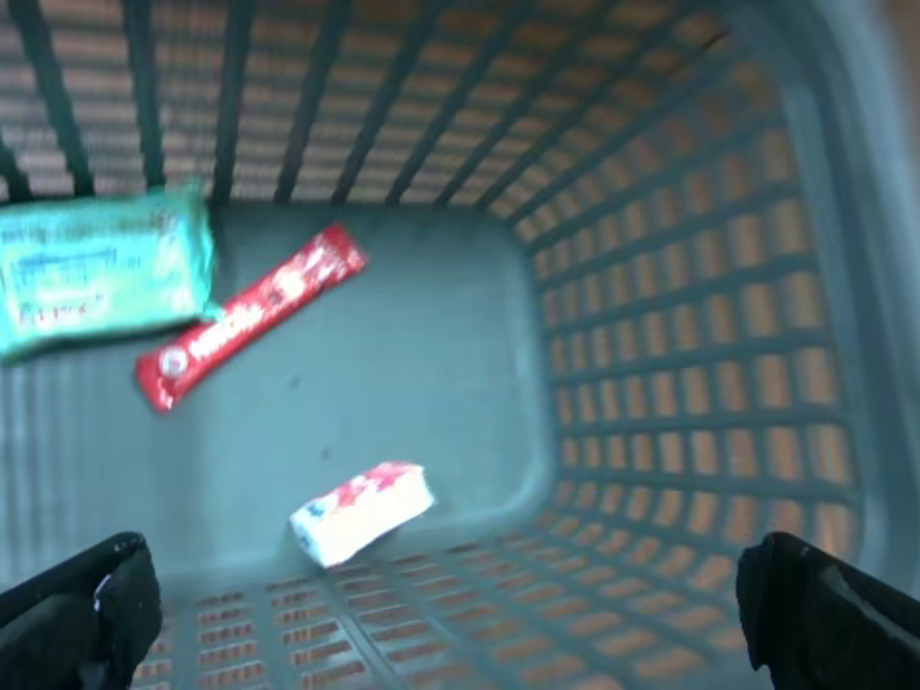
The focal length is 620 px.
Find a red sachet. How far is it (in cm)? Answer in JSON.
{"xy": [173, 367], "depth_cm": 35.1}
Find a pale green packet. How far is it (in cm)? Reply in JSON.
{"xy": [87, 267], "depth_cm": 32.4}
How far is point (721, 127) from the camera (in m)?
0.295
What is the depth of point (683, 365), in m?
0.340
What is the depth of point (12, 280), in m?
0.309
